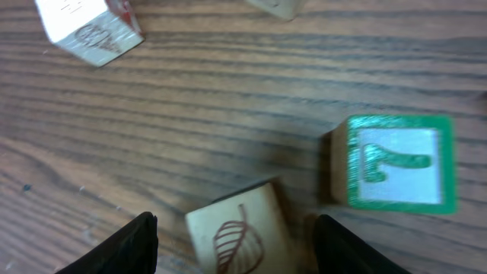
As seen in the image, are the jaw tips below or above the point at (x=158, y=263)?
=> Above.
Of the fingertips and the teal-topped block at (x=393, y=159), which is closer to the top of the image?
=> The teal-topped block at (x=393, y=159).
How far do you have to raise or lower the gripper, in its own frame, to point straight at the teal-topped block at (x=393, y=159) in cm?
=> Up by 3.4 cm.
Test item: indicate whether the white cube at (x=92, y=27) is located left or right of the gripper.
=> Left.
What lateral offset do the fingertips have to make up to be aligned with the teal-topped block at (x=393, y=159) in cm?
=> Right by 4.6 cm.
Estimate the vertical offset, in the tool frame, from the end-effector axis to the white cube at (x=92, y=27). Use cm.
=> Up by 7.0 cm.
